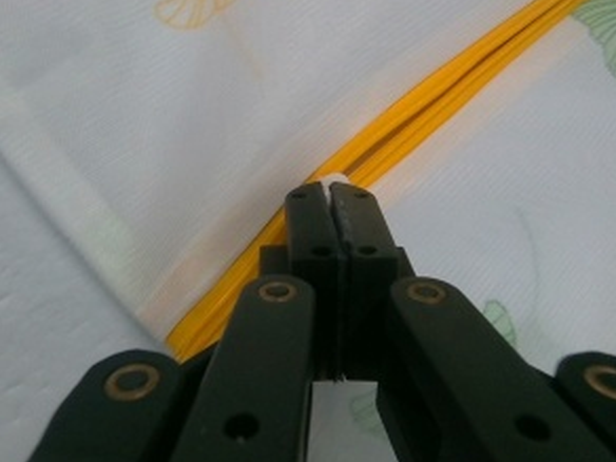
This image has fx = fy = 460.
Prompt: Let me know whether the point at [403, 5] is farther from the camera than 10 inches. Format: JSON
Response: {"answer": false}

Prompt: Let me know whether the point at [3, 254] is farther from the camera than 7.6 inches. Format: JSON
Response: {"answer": false}

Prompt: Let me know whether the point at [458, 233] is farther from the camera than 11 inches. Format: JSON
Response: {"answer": false}

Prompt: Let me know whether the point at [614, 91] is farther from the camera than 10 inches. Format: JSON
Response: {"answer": false}

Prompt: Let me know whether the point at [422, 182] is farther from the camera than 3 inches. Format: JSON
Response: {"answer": true}

